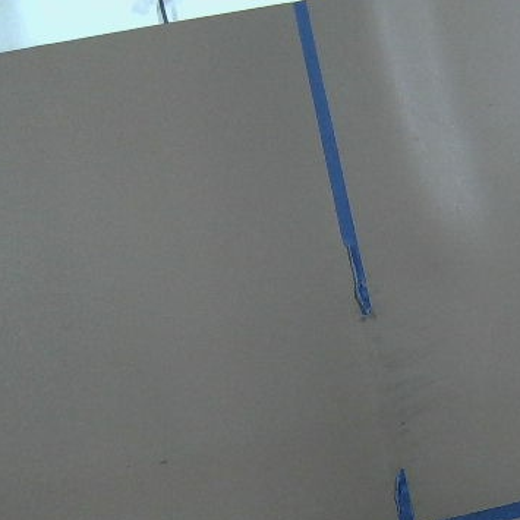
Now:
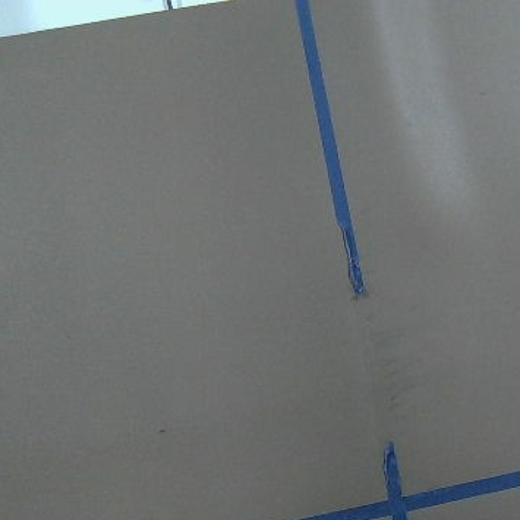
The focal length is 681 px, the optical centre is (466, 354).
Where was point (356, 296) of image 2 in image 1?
[363, 317]
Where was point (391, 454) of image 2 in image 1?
[403, 482]
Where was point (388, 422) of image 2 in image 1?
[399, 448]
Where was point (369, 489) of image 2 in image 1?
[381, 519]
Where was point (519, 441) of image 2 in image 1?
out of view
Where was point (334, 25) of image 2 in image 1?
[335, 36]
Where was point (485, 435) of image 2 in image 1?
[500, 460]
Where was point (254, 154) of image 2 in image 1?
[254, 171]
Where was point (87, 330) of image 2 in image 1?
[83, 357]
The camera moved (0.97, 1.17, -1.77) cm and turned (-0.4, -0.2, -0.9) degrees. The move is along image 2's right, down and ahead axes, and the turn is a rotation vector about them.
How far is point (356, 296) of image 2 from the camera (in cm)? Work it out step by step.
Match in image 1: (363, 317)
Lens distortion: small
With the camera's turn undone = (363, 317) rotated by (0.4, 0.2, 0.9) degrees = (366, 311)
Parallax in y = 311 - 296 = 15 px
Pixels from centre = 311 - 354 = -43 px
Depth = (focal length * move down - pixels from centre * move ahead) / parallax = (681 * 1.17 - (-43) * (-1.77)) / 15 = (796.77 - 76.11) / 15 = 720.66 / 15 = 48.0 cm
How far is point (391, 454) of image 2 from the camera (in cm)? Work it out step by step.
Match in image 1: (403, 482)
Lens distortion: small
With the camera's turn undone = (403, 482) rotated by (0.4, 0.2, 0.9) degrees = (404, 476)
Parallax in y = 476 - 454 = 22 px
Pixels from centre = 476 - 354 = 122 px
Depth = (focal length * move down - pixels from centre * move ahead) / parallax = (681 * 1.17 - 122 * (-1.77)) / 22 = (796.77 - (-215.94)) / 22 = 1012.71 / 22 = 46.0 cm
